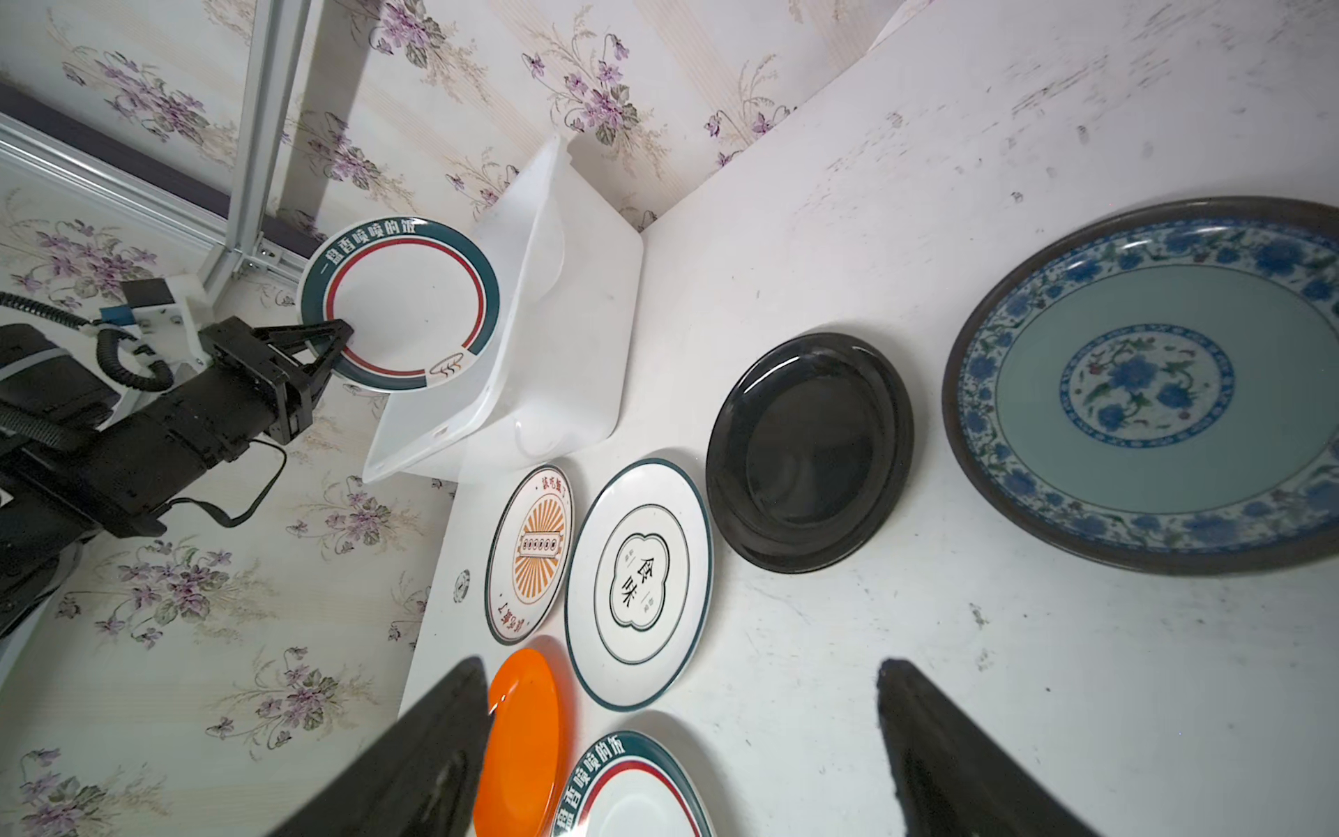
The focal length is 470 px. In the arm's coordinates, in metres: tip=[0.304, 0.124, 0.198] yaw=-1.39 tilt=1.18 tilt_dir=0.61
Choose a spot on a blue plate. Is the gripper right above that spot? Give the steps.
Blue plate: pixel (1151, 384)
Spot straight below the gripper: (972, 693)
Gap right in the picture ≈ 0.104 m
Gap up in the picture ≈ 0.106 m
Picture right, in the arm's axes = (cos(yaw), sin(yaw)) = (cos(-1.39), sin(-1.39)) = (0.180, -0.984)
Picture up, in the arm's axes = (-sin(yaw), cos(yaw)) = (0.984, 0.180)
Move = gap right × picture right + gap up × picture up = 0.104 × (0.180, -0.984) + 0.106 × (0.984, 0.180) = (0.123, -0.083) m
Goal = tip + move = (0.304, 0.124) + (0.123, -0.083) = (0.427, 0.041) m
Distance to move = √(0.123² + (-0.083)²) = 0.148 m
Lined up (within 0.02 m)? 0.148 ≥ 0.02, so no
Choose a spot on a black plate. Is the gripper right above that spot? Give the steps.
Black plate: pixel (807, 452)
Spot straight below the gripper: (972, 693)
Gap right in the picture ≈ -0.059 m
Gap up in the picture ≈ 0.133 m
Picture right, in the arm's axes = (cos(yaw), sin(yaw)) = (cos(-1.39), sin(-1.39)) = (0.180, -0.984)
Picture up, in the arm's axes = (-sin(yaw), cos(yaw)) = (0.984, 0.180)
Move = gap right × picture right + gap up × picture up = -0.059 × (0.180, -0.984) + 0.133 × (0.984, 0.180) = (0.120, 0.082) m
Goal = tip + move = (0.304, 0.124) + (0.120, 0.082) = (0.424, 0.206) m
Distance to move = √(0.120² + 0.082²) = 0.145 m
Lined up (within 0.02 m)? 0.145 ≥ 0.02, so no
